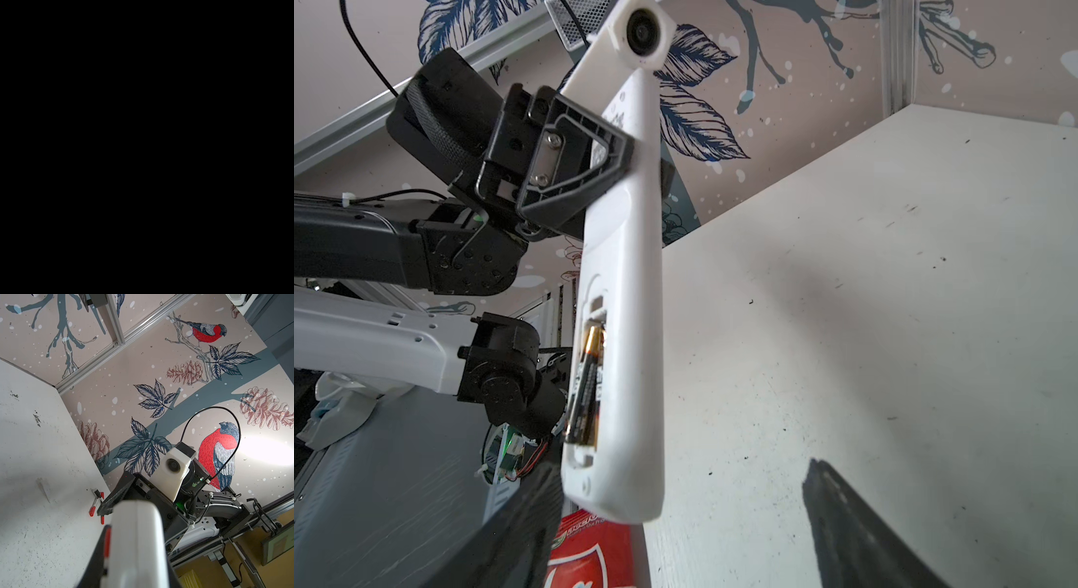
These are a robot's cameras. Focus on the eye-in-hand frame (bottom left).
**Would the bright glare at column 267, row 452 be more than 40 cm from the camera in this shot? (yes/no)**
Yes

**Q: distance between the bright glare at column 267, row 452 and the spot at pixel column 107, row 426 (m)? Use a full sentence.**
The straight-line distance between the bright glare at column 267, row 452 and the spot at pixel column 107, row 426 is 0.752 m.

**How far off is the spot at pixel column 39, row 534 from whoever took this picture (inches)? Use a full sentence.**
The spot at pixel column 39, row 534 lies at roughly 12.9 in from the camera.

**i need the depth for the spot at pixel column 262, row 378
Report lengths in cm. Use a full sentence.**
The spot at pixel column 262, row 378 is at a depth of 79.7 cm.

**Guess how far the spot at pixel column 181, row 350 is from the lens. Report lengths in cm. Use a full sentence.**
The spot at pixel column 181, row 350 lies at roughly 82.9 cm from the camera.

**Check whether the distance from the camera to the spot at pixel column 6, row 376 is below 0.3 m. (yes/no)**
No

